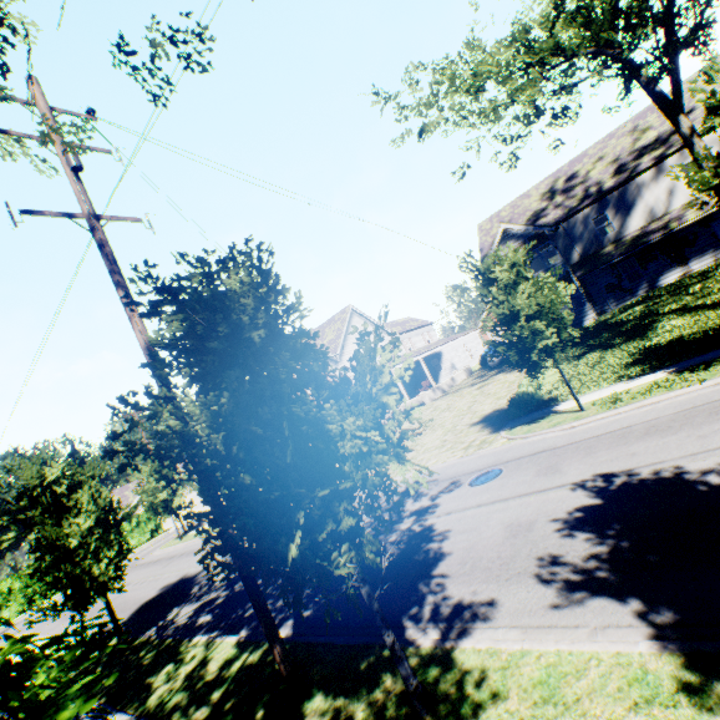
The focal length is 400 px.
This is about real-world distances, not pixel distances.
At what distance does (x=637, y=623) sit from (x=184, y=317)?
247 inches

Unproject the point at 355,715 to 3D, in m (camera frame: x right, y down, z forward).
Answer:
(-0.06, 4.66, 5.39)

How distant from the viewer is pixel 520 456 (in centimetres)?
1229

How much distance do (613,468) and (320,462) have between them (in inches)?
269

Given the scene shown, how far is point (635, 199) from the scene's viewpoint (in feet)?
80.5

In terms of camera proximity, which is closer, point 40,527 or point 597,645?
point 597,645

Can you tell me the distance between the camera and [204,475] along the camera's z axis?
16.2 feet

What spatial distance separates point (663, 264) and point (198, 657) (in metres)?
29.9

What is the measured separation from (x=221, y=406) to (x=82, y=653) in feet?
7.54

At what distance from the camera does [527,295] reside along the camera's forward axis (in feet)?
43.3

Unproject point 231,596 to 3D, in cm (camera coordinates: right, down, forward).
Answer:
(-413, 754, 1302)

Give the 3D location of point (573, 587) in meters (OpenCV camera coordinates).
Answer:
(3.07, 3.26, 5.84)

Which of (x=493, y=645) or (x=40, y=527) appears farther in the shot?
(x=40, y=527)

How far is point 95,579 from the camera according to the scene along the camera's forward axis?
12078mm

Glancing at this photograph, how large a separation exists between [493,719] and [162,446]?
14.9 feet

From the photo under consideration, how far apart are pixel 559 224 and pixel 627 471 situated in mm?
23622

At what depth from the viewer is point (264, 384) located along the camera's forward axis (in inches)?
178

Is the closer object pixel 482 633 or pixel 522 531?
pixel 482 633

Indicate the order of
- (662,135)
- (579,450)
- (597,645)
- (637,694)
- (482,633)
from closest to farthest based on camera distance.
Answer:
(637,694), (597,645), (482,633), (579,450), (662,135)

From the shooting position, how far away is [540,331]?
42.8 feet

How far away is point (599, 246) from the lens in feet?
85.8

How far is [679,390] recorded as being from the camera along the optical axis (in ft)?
35.6

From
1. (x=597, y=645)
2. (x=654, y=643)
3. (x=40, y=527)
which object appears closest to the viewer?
(x=654, y=643)
